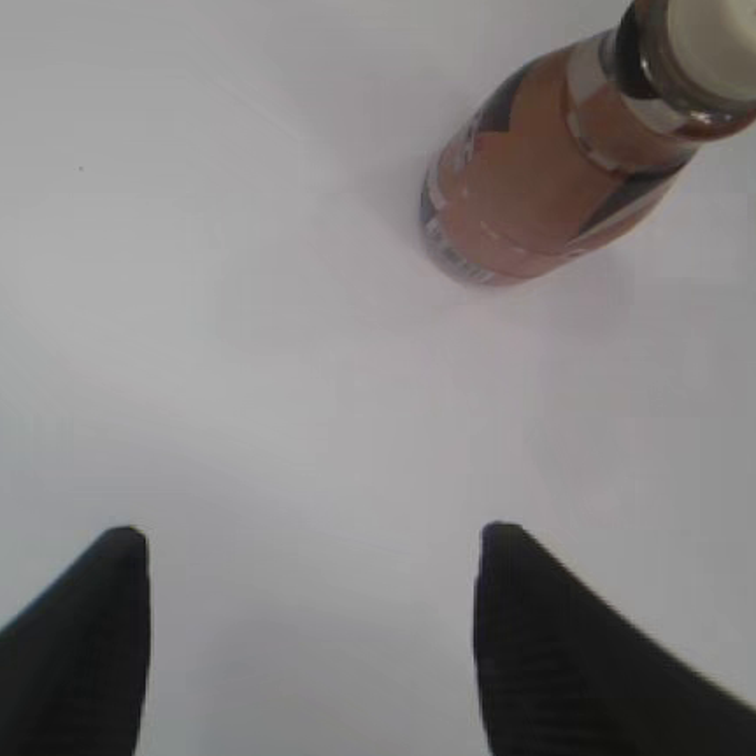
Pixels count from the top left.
> How far does the coffee at (x=581, y=134) sit to either side of the jaws?
Maybe 6.5 centimeters to the right.
> Measured only along the gripper's pointing direction, how far away from the fingertips is the coffee at (x=581, y=134)?
11.4 centimeters from the fingertips.
> wrist camera: gripper needs up or down to point at the coffee at (x=581, y=134)?
Shift up, then it points at the coffee at (x=581, y=134).
